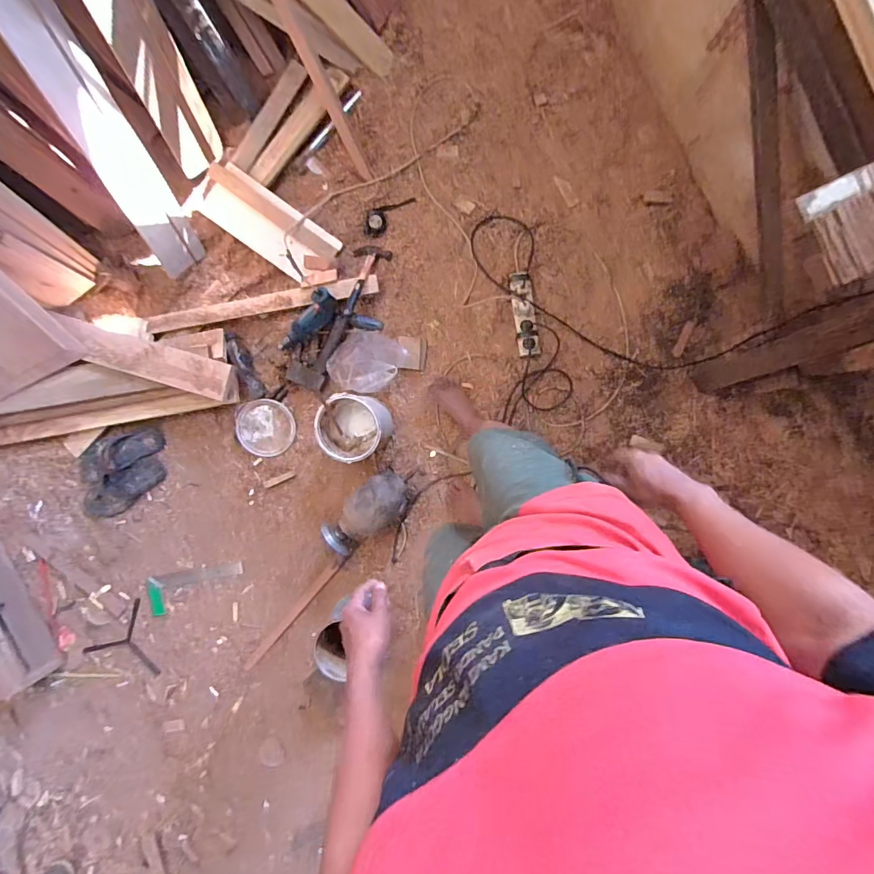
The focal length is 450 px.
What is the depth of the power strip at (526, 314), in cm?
131.7
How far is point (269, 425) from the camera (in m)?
1.383
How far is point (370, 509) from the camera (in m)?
1.240
